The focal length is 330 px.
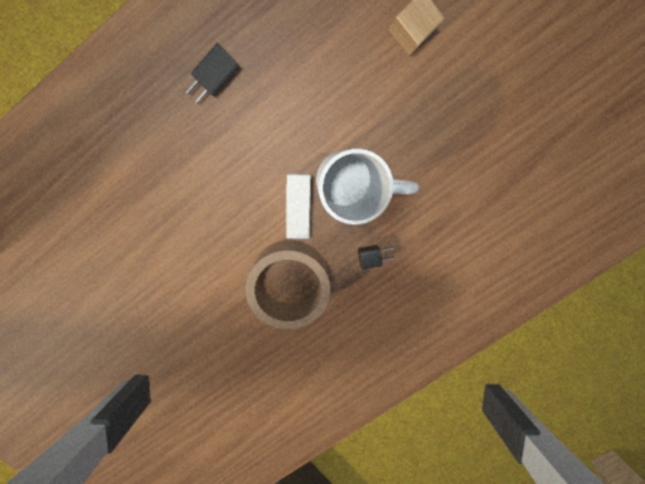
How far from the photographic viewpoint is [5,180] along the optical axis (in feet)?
1.222

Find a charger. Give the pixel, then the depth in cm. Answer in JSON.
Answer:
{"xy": [372, 256], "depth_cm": 39.2}

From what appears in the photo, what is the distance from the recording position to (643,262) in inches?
47.96

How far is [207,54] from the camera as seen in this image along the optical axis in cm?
33.4

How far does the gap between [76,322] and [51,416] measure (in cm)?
15.7

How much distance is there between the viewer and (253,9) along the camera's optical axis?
1.115 ft

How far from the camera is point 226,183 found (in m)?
0.384

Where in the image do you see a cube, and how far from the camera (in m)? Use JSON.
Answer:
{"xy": [416, 23], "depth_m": 0.319}

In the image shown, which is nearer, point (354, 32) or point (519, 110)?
point (354, 32)

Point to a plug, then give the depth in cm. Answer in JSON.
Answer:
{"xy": [214, 71], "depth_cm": 33.7}

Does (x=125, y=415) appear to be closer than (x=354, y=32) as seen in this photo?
Yes

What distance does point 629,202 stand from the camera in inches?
16.16

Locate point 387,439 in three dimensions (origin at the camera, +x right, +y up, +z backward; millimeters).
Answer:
(274, -833, -1377)

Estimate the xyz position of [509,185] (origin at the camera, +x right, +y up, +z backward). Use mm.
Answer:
(229, 69, -399)

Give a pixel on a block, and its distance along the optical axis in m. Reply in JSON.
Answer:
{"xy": [297, 206], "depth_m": 0.365}

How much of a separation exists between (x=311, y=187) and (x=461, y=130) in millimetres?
187

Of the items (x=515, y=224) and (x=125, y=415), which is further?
(x=515, y=224)

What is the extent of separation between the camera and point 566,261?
42.8 cm

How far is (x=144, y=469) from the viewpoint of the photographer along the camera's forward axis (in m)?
0.484

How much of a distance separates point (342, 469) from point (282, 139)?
4.971 ft

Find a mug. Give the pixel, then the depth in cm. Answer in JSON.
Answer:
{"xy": [358, 184], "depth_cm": 38.6}

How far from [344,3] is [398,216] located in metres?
0.238
